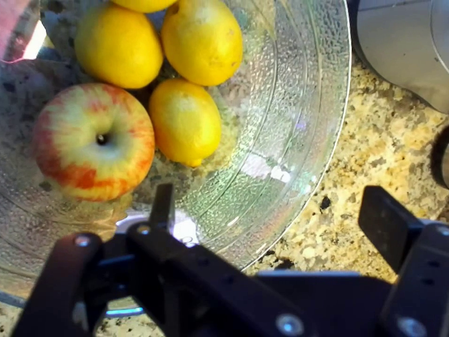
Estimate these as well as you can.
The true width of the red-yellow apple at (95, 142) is 3.1in.
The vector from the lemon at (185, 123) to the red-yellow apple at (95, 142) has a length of 2.6in.
